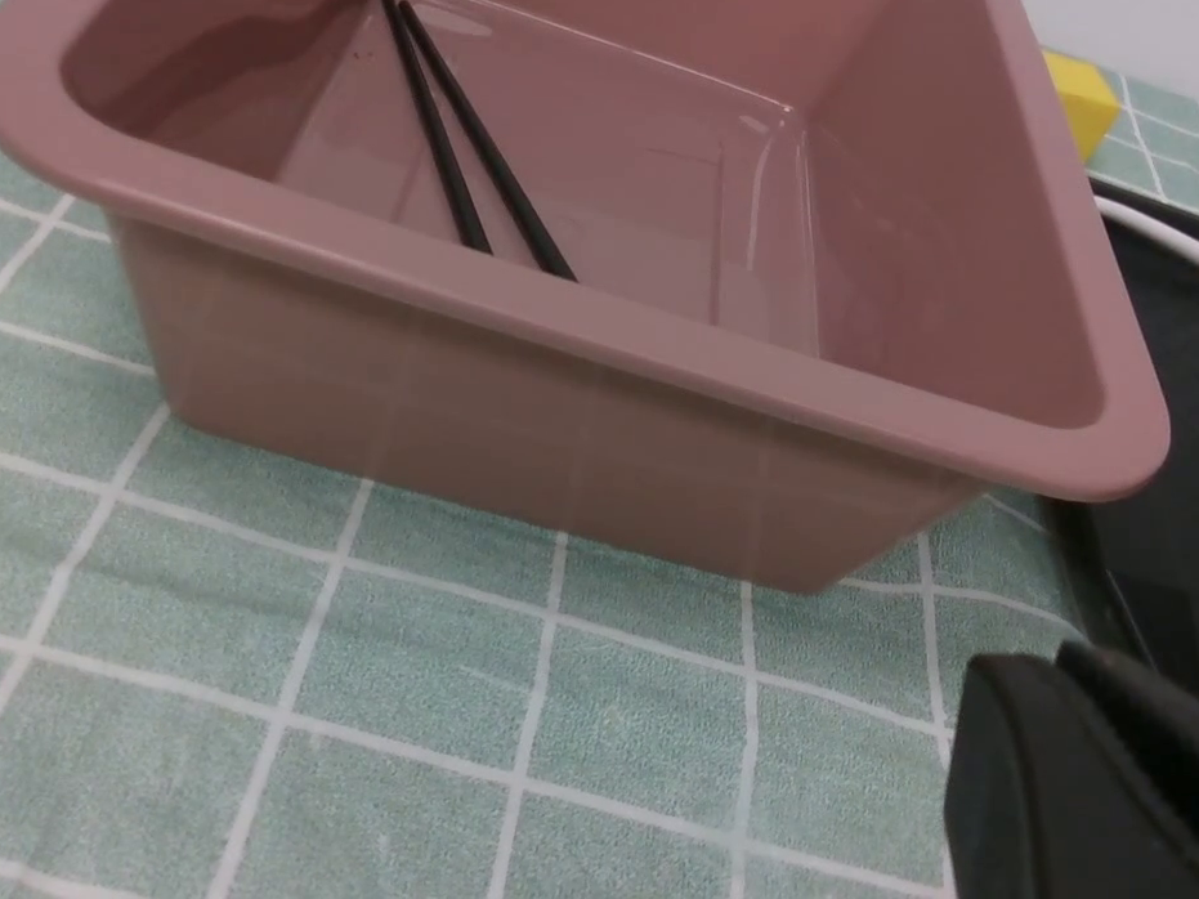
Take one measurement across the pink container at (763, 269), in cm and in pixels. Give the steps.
True size ≈ 21.2 cm
Edges: (130, 282), (1119, 282)
Apparent size = 1119 - 130 = 989 px
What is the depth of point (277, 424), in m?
0.267
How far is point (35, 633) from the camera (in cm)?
23.2
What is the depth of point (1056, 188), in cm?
28.5
